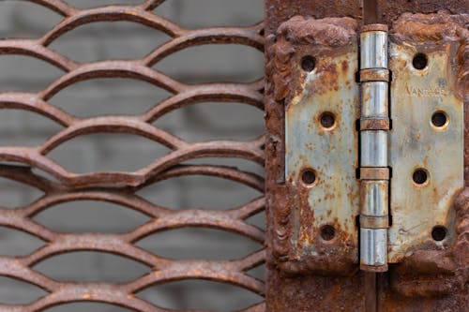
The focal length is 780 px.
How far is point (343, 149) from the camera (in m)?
0.335
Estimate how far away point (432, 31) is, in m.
0.330
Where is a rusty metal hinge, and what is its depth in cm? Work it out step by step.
Pixel: (368, 142)
Edges: (360, 266), (377, 24)
Span in pixels = √((377 − 360)² + (266 − 24)²) = 243 px
True span ≈ 10.3 cm
Depth = focal length × true span / span in pixels = 780 × 10.3 / 243 = 33.1 cm
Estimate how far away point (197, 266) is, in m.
0.382
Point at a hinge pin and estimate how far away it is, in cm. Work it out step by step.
Pixel: (373, 148)
Edges: (373, 24), (373, 270)
Span in pixels = 270 − 24 = 246 px
True span ≈ 10.4 cm
Depth = focal length × true span / span in pixels = 780 × 10.4 / 246 = 33.0 cm
